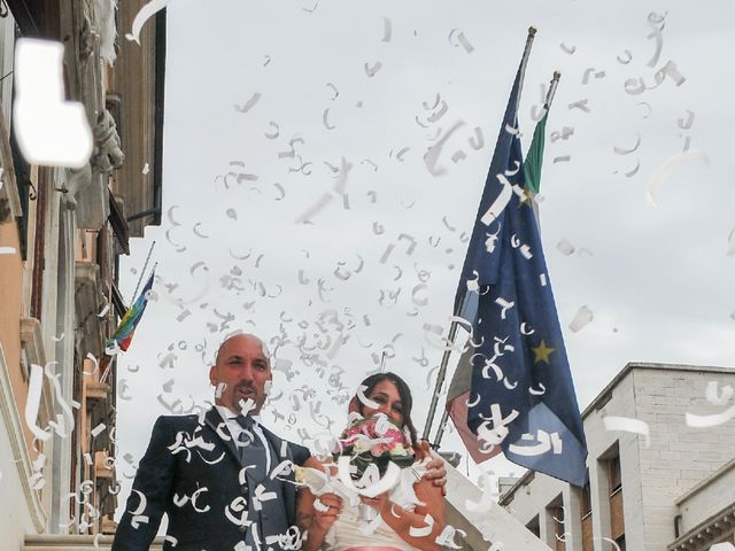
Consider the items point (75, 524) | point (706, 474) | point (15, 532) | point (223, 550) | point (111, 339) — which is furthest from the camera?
point (706, 474)

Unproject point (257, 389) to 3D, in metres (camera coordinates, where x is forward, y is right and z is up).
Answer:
(8.55, -0.55, -0.57)

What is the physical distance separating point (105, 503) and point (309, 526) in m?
23.2

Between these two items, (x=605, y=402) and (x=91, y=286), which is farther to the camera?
(x=605, y=402)

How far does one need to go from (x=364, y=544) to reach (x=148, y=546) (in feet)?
3.62

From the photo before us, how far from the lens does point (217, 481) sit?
8.62 m

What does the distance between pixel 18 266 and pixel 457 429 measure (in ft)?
11.4

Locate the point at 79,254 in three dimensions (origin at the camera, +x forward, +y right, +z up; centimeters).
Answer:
(1981, -334, 25)

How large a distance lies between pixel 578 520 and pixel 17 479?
36.2m

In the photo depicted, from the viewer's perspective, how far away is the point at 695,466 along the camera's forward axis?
4203 cm

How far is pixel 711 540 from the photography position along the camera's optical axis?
37406 mm

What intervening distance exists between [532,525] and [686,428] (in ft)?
30.0

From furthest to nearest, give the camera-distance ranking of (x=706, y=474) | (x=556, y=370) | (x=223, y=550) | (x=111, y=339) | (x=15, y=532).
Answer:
1. (x=706, y=474)
2. (x=111, y=339)
3. (x=556, y=370)
4. (x=15, y=532)
5. (x=223, y=550)

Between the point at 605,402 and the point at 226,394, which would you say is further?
the point at 605,402

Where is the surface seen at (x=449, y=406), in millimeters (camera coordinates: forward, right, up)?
(12672, 609, -976)

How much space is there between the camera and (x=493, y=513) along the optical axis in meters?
9.45

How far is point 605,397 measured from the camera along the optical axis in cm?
4459

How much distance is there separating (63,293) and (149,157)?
373 inches

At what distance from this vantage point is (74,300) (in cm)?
1800

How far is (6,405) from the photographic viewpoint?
998cm

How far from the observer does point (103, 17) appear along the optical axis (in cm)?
1377

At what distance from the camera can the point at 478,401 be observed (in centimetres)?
1247

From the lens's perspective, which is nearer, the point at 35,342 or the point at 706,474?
the point at 35,342
